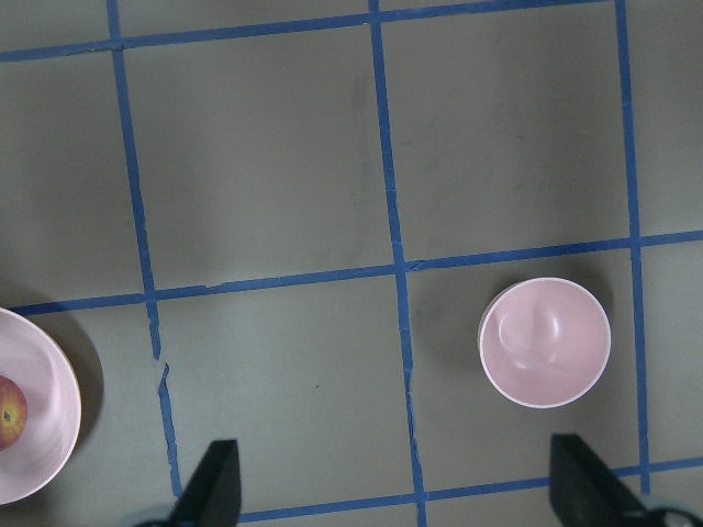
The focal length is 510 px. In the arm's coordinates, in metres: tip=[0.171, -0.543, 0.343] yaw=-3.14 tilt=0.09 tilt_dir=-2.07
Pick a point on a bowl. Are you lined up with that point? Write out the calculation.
Bowl: pixel (545, 328)
Spot straight below the gripper: (355, 313)
Gap right in the image ≈ 0.190 m
Gap up in the image ≈ -0.020 m
Image right, in the arm's axes = (cos(yaw), sin(yaw)) = (cos(-3.14), sin(-3.14)) = (-1.000, -0.002)
Image up, in the arm's axes = (-sin(yaw), cos(yaw)) = (0.002, -1.000)
Move = gap right × image right + gap up × image up = 0.190 × (-1.000, -0.002) + (-0.020) × (0.002, -1.000) = (-0.190, 0.020) m
New position = tip + move = (0.171, -0.543) + (-0.190, 0.020) = (-0.019, -0.523) m
Distance to move = √((-0.190)² + 0.020²) = 0.191 m
Lined up (within 0.02 m)? 0.191 ≥ 0.02, so no
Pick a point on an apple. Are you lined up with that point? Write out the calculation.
Apple: pixel (13, 403)
Spot straight below the gripper: (355, 313)
Gap right in the image ≈ -0.316 m
Gap up in the image ≈ -0.071 m
Image right, in the arm's axes = (cos(yaw), sin(yaw)) = (cos(-3.14), sin(-3.14)) = (-1.000, -0.002)
Image up, in the arm's axes = (-sin(yaw), cos(yaw)) = (0.002, -1.000)
Move = gap right × image right + gap up × image up = -0.316 × (-1.000, -0.002) + (-0.071) × (0.002, -1.000) = (0.316, 0.072) m
New position = tip + move = (0.171, -0.543) + (0.316, 0.072) = (0.487, -0.471) m
Distance to move = √(0.316² + 0.072²) = 0.324 m
Lined up (within 0.02 m)? 0.324 ≥ 0.02, so no
